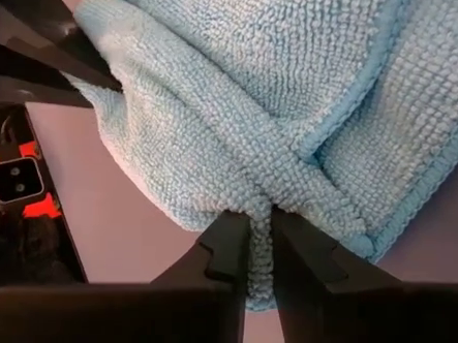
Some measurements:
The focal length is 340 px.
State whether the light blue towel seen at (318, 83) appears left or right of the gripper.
right
